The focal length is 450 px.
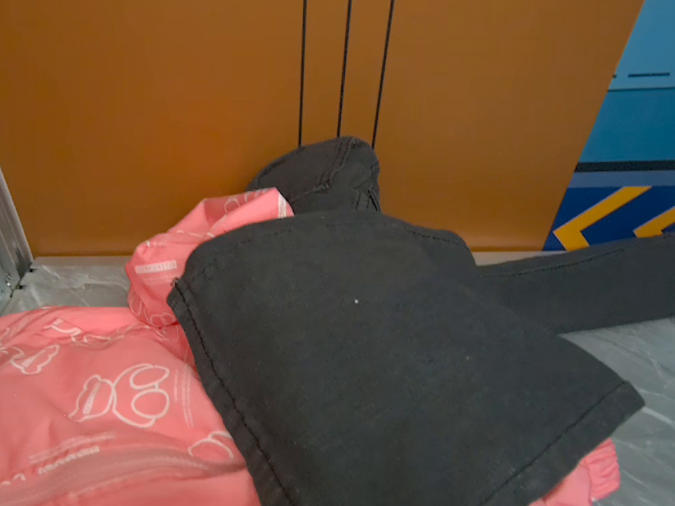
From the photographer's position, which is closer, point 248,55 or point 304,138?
point 248,55

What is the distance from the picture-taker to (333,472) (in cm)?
18.8

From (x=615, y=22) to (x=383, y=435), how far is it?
1.357 ft

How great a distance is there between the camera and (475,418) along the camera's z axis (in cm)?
21.5

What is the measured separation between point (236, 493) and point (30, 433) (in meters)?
0.136

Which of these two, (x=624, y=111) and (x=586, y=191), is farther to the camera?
(x=586, y=191)

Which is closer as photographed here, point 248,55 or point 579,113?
point 248,55

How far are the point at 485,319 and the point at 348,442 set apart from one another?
0.343 feet

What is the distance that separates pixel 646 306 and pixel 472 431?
12.91 inches

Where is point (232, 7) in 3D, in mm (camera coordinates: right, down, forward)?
(-93, -195, 400)

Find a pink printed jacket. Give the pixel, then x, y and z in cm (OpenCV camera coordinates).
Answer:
(60, 469), at (-15.0, 11.0, 21.3)

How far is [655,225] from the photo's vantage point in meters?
0.577

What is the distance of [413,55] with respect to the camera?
1.465 feet

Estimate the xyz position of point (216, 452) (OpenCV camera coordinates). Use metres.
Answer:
(-0.066, 0.103, 0.232)

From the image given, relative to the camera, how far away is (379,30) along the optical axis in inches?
16.97

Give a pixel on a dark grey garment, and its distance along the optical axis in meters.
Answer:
(376, 396), 0.216 meters

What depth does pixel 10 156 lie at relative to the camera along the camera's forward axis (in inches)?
16.91

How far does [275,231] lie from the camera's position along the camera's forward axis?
298 millimetres

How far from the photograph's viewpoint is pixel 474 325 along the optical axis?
253 millimetres
